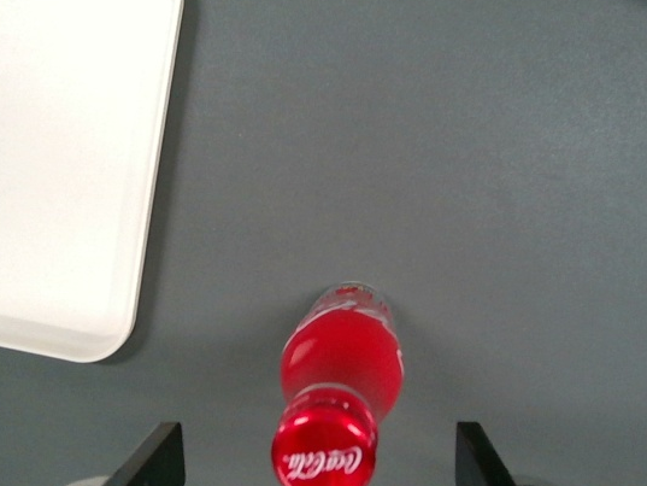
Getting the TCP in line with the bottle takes 9 millimeters to the right and 22 millimeters up.
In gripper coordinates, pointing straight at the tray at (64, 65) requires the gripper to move up.
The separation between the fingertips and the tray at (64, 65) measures 287 millimeters.
